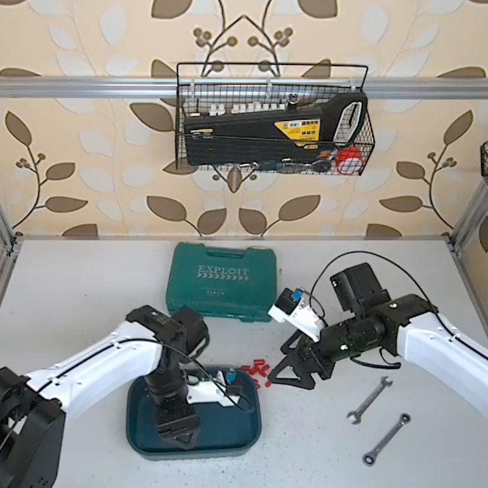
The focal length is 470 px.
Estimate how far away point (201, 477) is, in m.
0.860
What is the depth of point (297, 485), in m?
0.847
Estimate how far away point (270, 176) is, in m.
1.126
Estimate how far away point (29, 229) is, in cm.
125.1
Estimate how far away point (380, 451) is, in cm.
88.0
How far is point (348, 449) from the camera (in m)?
0.888
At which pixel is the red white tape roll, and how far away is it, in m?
(349, 159), 0.875 m
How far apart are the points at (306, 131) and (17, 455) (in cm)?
68.7
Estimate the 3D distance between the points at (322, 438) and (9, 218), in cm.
92.6
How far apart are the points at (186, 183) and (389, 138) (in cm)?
46.3
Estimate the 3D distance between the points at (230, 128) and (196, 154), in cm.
7.9
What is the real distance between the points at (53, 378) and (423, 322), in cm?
45.6
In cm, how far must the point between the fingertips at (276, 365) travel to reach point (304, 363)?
9.6
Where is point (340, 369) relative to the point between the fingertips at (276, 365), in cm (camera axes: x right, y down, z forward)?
9.2, -0.5, -7.3
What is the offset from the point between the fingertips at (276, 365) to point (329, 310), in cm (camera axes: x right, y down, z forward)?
7.1, -10.0, -8.2
